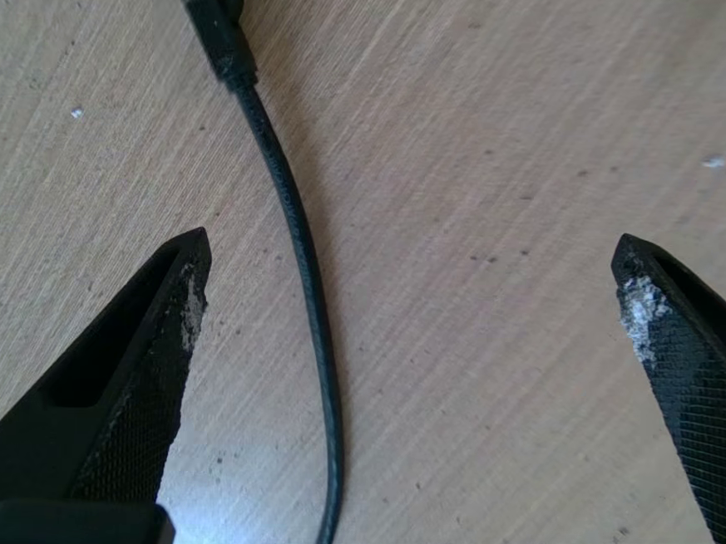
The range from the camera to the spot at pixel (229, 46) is 13 cm.
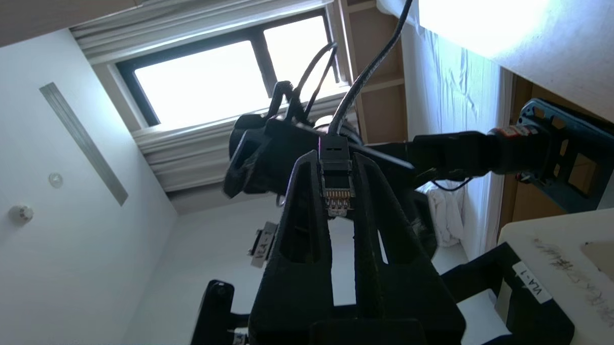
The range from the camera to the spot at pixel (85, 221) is 203 cm.
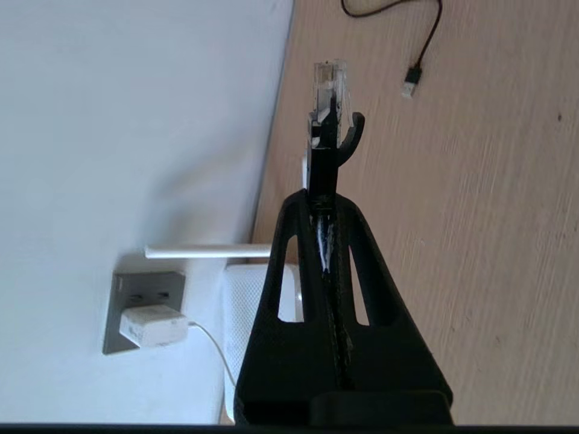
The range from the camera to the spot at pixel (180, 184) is 44 cm.
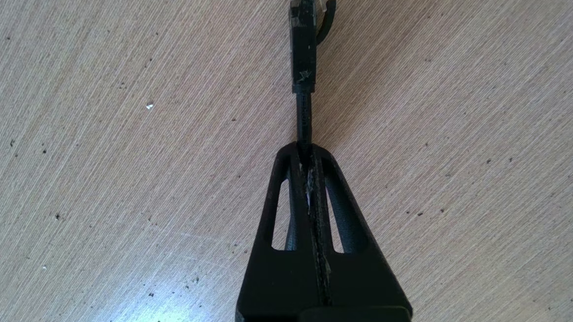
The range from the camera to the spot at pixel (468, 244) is 14 cm.
